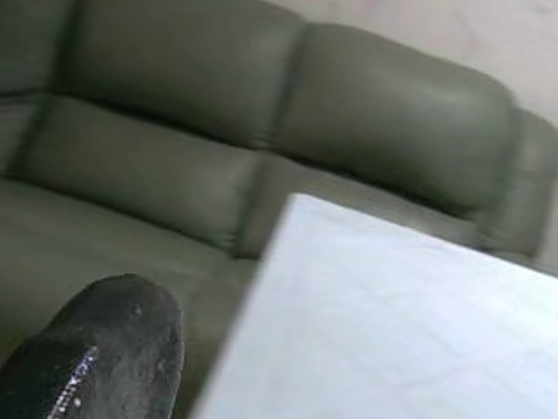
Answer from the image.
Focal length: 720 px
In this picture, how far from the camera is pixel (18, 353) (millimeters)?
77 mm
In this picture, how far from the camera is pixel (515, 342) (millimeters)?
573 mm
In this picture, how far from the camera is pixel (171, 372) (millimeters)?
97 mm
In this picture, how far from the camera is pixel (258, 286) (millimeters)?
522 mm
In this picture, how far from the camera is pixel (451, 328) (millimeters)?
557 mm
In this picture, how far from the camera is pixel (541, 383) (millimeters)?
502 mm
